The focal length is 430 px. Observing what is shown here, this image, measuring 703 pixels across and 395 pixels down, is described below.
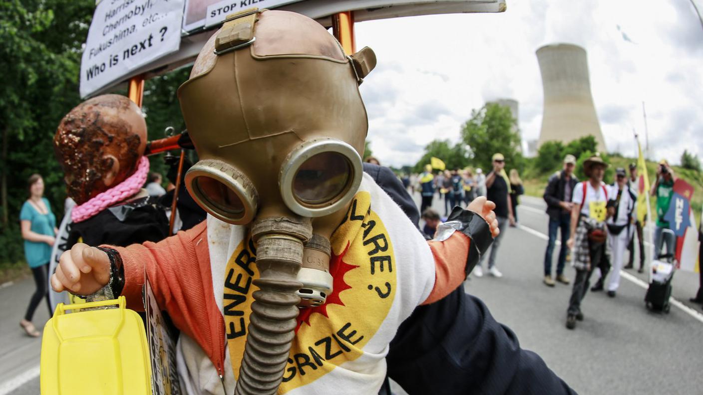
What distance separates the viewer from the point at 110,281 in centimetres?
86

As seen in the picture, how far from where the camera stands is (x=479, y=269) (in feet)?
22.1

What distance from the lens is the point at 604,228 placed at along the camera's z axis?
4547mm

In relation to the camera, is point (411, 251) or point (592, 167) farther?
point (592, 167)

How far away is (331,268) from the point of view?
945 millimetres

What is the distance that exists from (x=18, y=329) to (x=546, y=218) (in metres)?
13.3

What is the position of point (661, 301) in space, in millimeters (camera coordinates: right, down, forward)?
(3446, 1161, 4801)

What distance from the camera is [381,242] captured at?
97cm

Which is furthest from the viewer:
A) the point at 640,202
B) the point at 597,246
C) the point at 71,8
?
the point at 71,8

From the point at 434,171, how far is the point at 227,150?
46649 mm

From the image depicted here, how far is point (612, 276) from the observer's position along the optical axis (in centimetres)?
553

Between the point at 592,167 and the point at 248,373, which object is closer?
the point at 248,373

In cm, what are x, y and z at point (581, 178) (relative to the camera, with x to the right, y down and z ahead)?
(1382, -115, 2592)

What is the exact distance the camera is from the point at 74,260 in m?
0.82

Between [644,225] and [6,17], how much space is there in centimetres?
948

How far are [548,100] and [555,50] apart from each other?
423 cm

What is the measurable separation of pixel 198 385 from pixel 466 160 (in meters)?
49.1

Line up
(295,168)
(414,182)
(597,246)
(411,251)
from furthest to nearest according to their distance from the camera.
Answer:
(414,182)
(597,246)
(411,251)
(295,168)

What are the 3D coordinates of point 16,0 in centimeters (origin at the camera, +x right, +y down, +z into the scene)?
(-428, -252, 552)

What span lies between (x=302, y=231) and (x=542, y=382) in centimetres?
82

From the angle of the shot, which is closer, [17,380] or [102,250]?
[102,250]

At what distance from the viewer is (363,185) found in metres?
1.01

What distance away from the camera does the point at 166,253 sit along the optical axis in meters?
1.01
